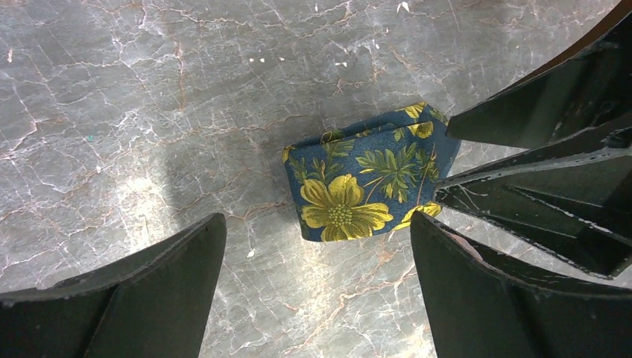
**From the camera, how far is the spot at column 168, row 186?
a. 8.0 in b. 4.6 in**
a

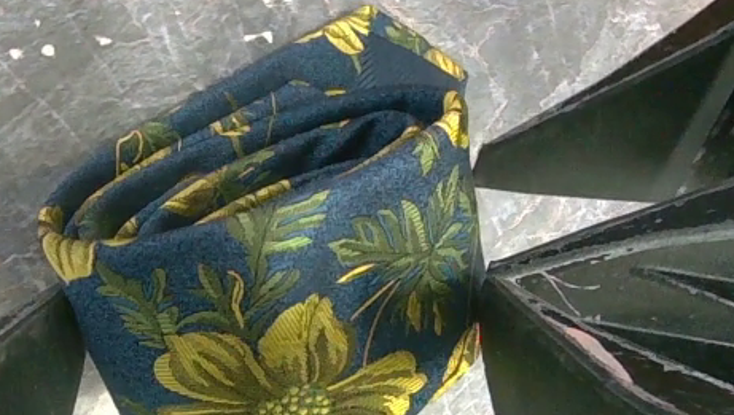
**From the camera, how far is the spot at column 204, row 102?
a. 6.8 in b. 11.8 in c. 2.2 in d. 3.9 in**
a

